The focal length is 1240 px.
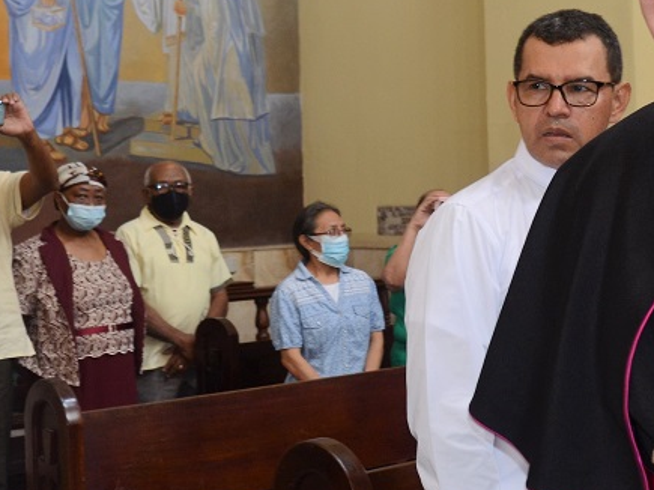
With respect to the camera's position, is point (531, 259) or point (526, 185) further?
point (526, 185)

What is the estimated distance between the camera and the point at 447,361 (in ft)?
8.41

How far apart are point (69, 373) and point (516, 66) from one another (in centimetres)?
334

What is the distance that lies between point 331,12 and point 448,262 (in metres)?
7.15

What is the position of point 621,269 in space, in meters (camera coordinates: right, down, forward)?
(0.47, 0.04, 1.96)

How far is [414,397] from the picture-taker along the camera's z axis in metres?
2.64

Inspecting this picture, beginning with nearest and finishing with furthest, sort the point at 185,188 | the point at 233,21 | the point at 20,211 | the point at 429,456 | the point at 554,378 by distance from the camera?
the point at 554,378 → the point at 429,456 → the point at 20,211 → the point at 185,188 → the point at 233,21

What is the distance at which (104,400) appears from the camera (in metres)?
5.71

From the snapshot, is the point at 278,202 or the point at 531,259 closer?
the point at 531,259

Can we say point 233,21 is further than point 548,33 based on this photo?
Yes

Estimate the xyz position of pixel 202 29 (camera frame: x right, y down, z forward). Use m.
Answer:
(-0.92, -1.59, 9.11)

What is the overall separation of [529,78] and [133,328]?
11.4 feet

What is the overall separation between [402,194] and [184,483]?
529 centimetres

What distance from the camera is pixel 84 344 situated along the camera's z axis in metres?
5.64

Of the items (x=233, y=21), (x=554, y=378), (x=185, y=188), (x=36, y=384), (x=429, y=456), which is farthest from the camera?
(x=233, y=21)

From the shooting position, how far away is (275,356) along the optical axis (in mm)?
6638

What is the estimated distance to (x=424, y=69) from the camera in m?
8.98

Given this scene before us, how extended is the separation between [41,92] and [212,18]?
1460 millimetres

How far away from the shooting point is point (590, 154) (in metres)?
2.20

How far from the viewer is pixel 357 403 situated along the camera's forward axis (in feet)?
15.1

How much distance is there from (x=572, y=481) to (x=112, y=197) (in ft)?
23.1

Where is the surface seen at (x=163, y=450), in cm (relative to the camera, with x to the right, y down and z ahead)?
(-53, 66, 407)

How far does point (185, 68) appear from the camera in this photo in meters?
9.05
